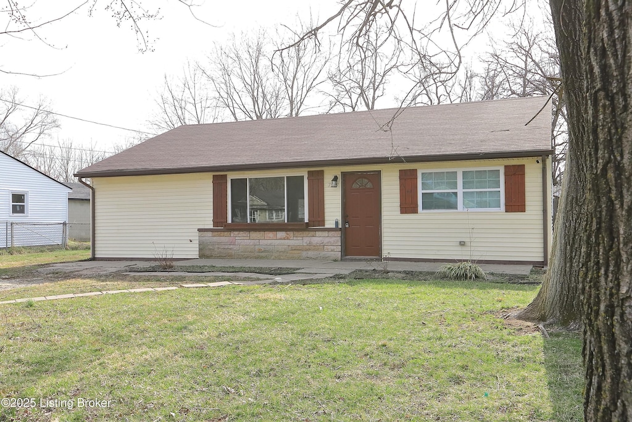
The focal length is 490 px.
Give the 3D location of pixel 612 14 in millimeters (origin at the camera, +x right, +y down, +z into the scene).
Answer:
(1048, -694, 1742)

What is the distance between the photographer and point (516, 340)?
4.45 meters

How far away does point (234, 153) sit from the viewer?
13.6 m

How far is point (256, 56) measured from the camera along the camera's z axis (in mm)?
26578

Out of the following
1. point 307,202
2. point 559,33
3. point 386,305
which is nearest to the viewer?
point 559,33

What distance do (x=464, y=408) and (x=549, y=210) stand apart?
27.7ft

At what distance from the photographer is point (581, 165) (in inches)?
84.5

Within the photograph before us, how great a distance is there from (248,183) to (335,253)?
3.00 m

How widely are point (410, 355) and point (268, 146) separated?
10447 mm

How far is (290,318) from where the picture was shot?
540 cm

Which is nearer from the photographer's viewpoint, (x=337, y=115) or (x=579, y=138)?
(x=579, y=138)

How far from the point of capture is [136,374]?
3816 mm

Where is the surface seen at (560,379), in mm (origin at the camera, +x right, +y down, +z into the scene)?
(1743, 1200, 3512)

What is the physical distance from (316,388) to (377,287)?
4.11 m

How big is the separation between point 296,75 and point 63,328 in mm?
18078

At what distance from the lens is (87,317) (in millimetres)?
5672

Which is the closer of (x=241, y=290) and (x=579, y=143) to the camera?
(x=579, y=143)

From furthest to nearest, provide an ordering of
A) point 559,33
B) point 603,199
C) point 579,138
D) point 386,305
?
1. point 386,305
2. point 559,33
3. point 579,138
4. point 603,199

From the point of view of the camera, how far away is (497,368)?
12.3 ft

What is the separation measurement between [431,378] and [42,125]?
35.0 meters

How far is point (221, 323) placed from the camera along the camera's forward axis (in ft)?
17.2

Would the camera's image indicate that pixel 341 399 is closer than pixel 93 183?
Yes

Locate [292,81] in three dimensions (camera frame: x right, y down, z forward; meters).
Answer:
(-1.13, -6.32, 24.03)
